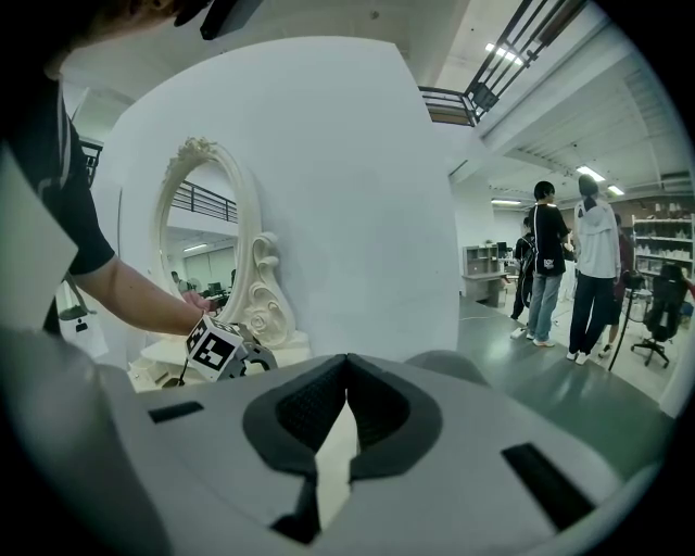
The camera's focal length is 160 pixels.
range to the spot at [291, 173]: 40 centimeters
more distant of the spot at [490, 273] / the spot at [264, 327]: The spot at [490, 273]
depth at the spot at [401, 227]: 42 centimeters
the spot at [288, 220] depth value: 43 centimeters
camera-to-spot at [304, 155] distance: 40 centimeters
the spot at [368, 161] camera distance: 39 centimeters
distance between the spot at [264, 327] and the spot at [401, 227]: 46 centimeters
